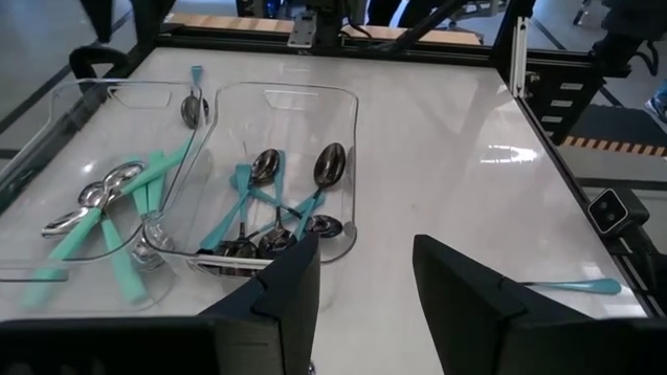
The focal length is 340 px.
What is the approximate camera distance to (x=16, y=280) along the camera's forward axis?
1.081ft

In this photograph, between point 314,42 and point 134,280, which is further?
point 314,42

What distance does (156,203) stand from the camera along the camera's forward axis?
15.61 inches

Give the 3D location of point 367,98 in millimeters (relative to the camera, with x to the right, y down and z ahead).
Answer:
(60, -157, 604)

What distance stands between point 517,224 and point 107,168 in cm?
53.4

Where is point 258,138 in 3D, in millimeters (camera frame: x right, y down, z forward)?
(-113, -73, 509)

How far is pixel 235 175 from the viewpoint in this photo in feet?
1.458

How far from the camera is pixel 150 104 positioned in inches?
22.17

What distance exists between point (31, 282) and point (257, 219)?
0.224m

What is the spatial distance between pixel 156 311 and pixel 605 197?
505mm

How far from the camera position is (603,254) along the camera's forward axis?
1.267 feet

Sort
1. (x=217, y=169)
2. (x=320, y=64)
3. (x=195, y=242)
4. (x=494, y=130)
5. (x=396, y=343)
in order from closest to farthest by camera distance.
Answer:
(x=396, y=343)
(x=195, y=242)
(x=217, y=169)
(x=494, y=130)
(x=320, y=64)

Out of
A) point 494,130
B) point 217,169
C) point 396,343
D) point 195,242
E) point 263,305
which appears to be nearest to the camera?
point 263,305

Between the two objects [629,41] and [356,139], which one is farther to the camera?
[629,41]

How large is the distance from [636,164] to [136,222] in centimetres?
207.5

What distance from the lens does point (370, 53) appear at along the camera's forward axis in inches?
27.69

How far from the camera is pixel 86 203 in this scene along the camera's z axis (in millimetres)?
388

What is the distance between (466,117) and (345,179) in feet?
0.874

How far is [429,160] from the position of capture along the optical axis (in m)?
0.491

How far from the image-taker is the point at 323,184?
42.3 centimetres

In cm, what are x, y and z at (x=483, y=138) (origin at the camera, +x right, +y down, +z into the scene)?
(23.8, -7.7, 53.5)

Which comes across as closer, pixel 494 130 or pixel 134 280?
pixel 134 280

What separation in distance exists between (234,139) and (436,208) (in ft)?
0.996
